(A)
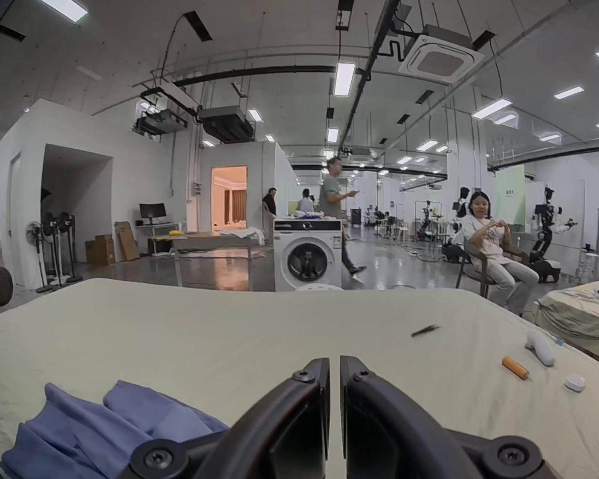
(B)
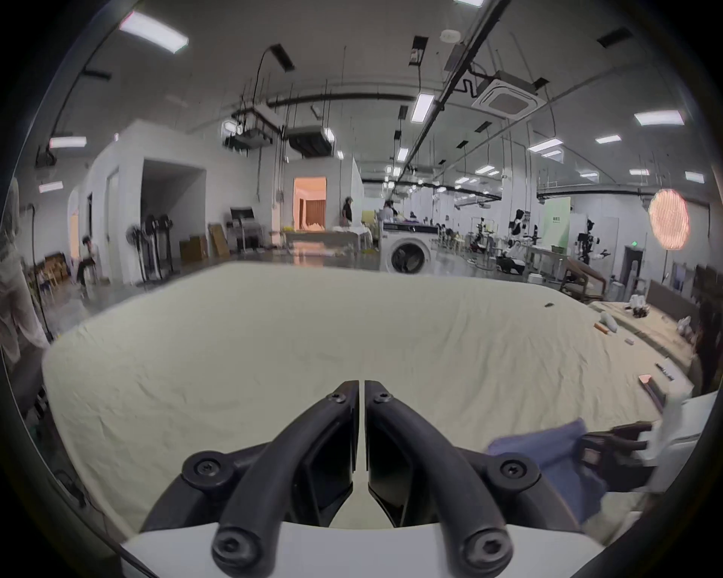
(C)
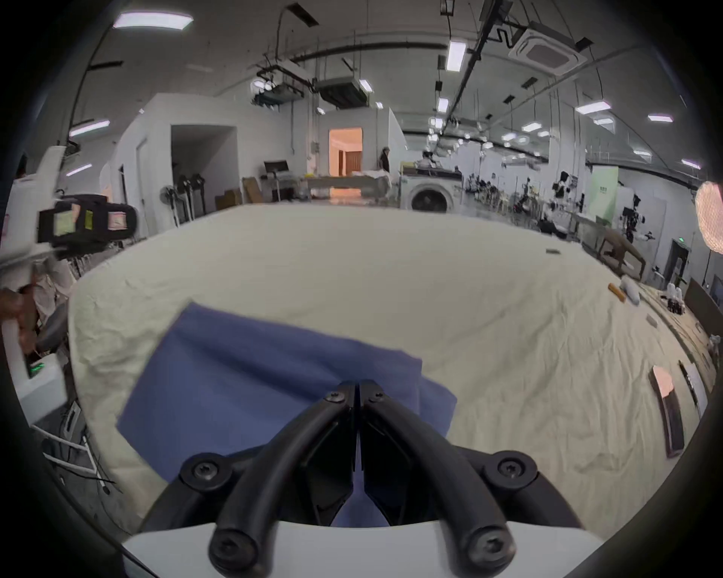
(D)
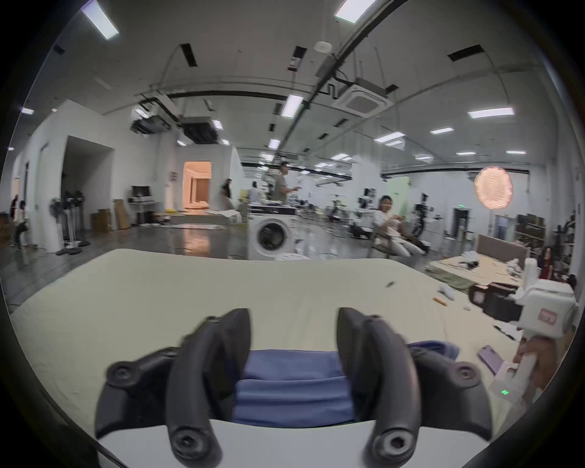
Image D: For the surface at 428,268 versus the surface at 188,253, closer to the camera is the surface at 428,268.
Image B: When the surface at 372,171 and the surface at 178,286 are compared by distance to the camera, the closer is the surface at 178,286.
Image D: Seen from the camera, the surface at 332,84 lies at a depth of 314 cm.
